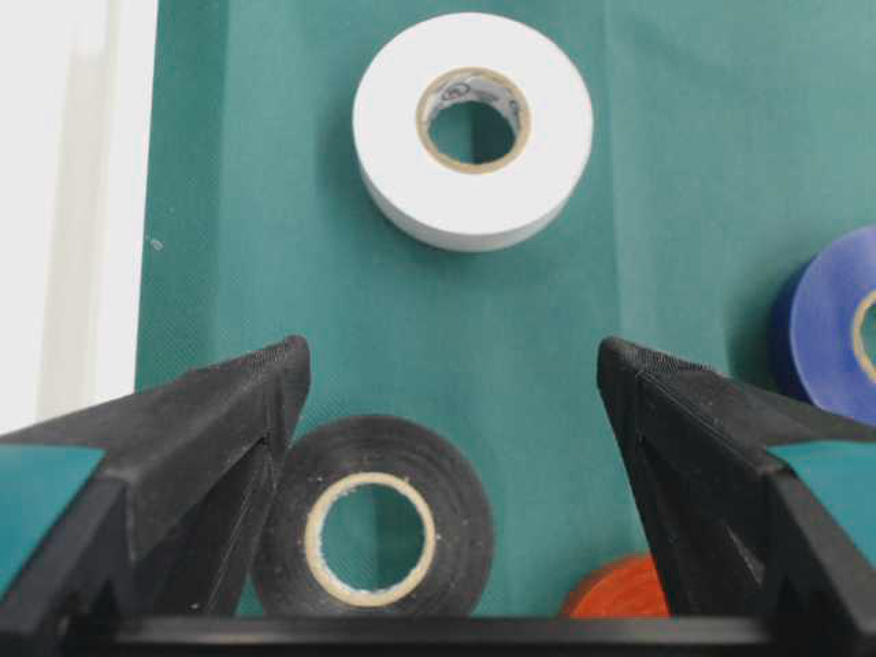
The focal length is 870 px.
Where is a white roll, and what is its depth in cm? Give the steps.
Position in the image: (448, 60)
Endpoints: (353, 132), (591, 132)
Size in pixels = 591 − 353 = 238 px
Actual size ≈ 7.5 cm
Depth = focal length × actual size ÷ size in pixels = 870 × 7.5 ÷ 238 = 27.4 cm
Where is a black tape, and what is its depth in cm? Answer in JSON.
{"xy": [372, 444], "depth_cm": 25.3}
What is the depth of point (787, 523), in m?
0.091
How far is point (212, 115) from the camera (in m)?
0.291
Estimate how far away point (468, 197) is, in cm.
26.9
